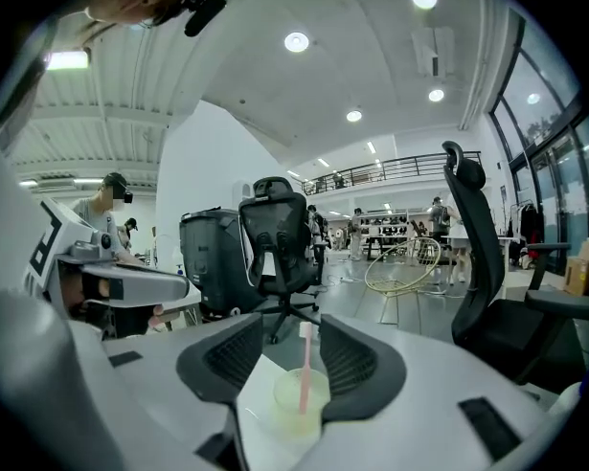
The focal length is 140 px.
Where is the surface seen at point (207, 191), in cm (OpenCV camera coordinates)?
(-121.5, -61.9, 180.3)

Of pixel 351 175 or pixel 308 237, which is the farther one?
pixel 351 175

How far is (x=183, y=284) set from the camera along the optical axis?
0.126 m

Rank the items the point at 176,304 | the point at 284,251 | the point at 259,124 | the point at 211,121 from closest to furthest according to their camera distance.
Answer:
1. the point at 176,304
2. the point at 284,251
3. the point at 211,121
4. the point at 259,124

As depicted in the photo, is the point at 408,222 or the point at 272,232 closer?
the point at 272,232

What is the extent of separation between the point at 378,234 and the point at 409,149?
11.430 feet

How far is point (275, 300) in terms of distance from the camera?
0.961 m

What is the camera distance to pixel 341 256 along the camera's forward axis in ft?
15.523

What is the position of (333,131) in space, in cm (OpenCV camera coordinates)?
(153.1, -404.3, 487.5)

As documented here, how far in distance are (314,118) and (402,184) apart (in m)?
3.810

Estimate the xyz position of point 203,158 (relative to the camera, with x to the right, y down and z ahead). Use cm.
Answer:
(-127.9, -110.5, 171.6)

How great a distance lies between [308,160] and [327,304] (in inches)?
256.08

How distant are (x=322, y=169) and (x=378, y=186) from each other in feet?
9.945

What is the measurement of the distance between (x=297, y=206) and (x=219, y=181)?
72.38 inches

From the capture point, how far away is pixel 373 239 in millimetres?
4330

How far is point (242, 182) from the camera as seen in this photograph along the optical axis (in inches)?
96.49

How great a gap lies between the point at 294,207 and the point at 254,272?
555mm

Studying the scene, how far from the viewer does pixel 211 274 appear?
1087 mm

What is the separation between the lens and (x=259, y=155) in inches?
112.57

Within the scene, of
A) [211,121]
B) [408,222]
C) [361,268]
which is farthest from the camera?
[408,222]

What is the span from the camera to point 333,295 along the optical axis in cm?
174.3

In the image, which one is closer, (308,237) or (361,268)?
(308,237)

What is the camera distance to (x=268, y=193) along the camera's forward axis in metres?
0.855
